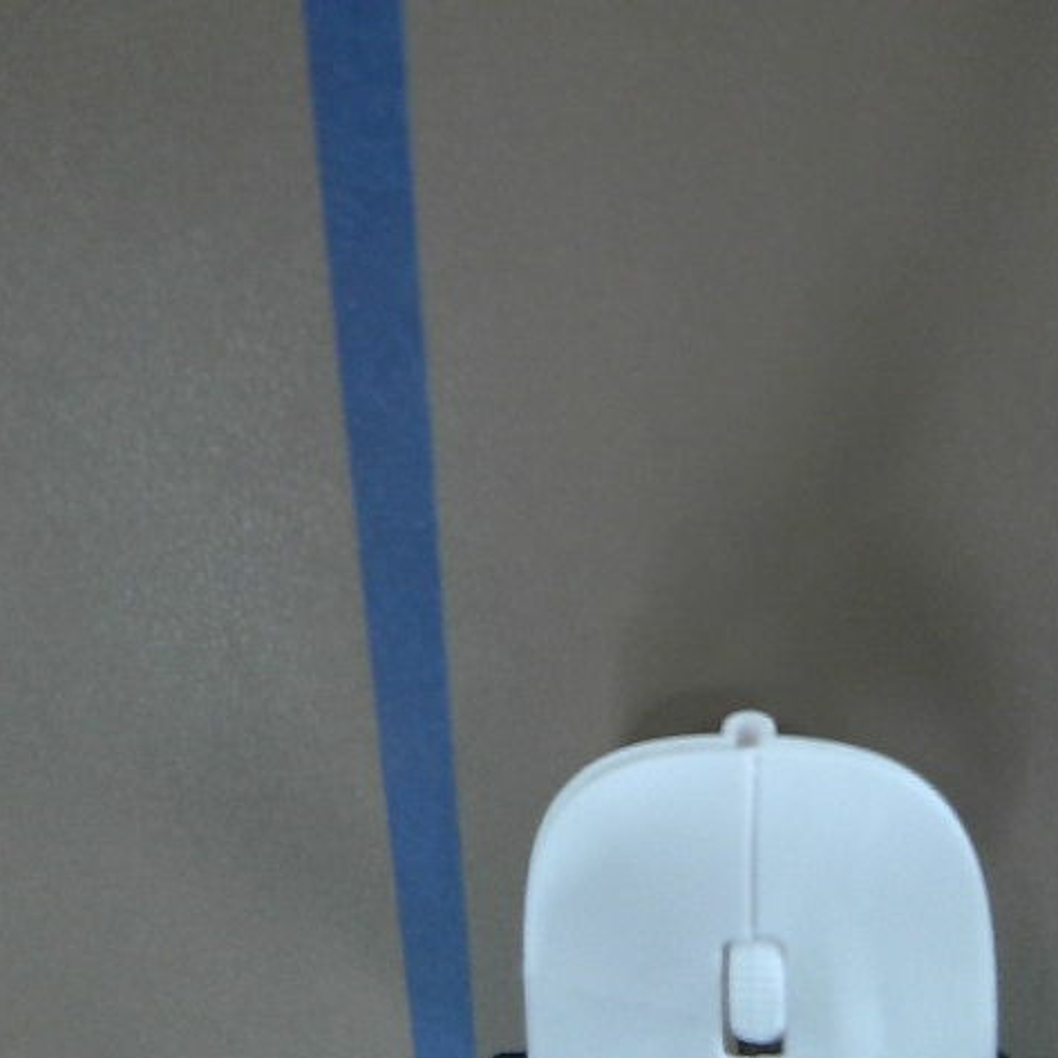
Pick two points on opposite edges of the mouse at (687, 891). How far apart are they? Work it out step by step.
Actual size: about 5.6 cm
Edge pixels: (526, 891), (985, 891)
Size in pixels = 985 - 526 = 459 px
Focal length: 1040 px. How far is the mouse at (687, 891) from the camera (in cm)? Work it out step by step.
Distance = focal length * actual size / size in pixels = 1040 * 5.6 / 459 = 12.7 cm
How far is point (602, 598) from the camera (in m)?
0.130
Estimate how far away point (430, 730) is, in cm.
14.2
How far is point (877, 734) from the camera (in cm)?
13.5
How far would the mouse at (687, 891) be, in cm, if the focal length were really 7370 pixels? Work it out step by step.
Distance = focal length * actual size / size in pixels = 7370 * 5.6 / 459 = 89.9 cm
